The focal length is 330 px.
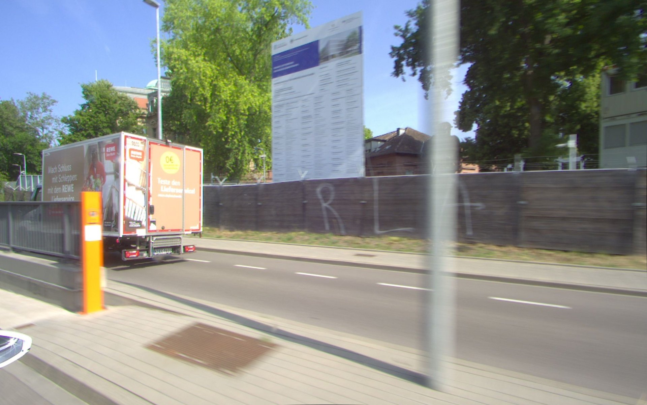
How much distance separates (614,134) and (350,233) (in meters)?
17.2

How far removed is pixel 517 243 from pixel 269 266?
6.98 m

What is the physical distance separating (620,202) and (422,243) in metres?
4.95

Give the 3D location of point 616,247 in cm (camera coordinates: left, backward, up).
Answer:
(-734, -829, -93)

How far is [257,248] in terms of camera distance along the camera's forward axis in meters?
11.0

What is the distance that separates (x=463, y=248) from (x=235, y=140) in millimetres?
24755

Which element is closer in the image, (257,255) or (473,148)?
(257,255)

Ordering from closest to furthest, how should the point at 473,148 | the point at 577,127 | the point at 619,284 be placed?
the point at 619,284 → the point at 577,127 → the point at 473,148

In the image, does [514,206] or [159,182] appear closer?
[159,182]

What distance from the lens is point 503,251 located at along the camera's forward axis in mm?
9073

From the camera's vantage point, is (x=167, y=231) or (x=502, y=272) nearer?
(x=502, y=272)

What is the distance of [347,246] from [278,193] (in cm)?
449

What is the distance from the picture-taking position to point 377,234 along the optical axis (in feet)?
38.0

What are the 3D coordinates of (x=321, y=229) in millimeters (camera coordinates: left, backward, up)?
(86, -12802, -763)

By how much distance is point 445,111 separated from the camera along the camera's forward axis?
234cm

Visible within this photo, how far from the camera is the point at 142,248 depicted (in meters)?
8.98

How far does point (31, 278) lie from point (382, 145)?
39941 mm

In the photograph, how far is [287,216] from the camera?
13.7 metres

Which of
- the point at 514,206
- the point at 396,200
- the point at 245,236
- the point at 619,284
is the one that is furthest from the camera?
the point at 245,236

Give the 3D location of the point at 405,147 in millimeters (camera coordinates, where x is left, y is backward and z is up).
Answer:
(-9301, -37739, 6670)

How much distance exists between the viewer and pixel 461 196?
10094 mm

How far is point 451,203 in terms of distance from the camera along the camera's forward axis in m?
2.42

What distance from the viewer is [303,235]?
13.0 meters
